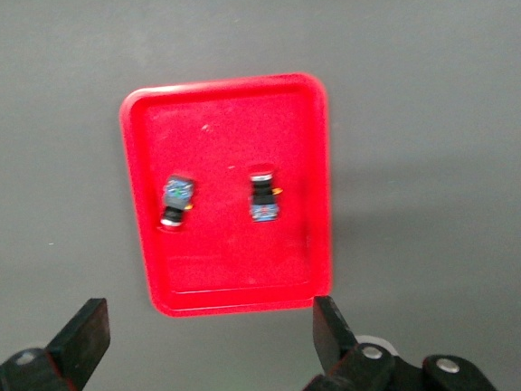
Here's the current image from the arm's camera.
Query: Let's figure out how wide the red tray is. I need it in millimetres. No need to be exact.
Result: I'd estimate 268 millimetres.
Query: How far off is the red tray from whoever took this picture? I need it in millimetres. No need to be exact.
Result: About 477 millimetres.
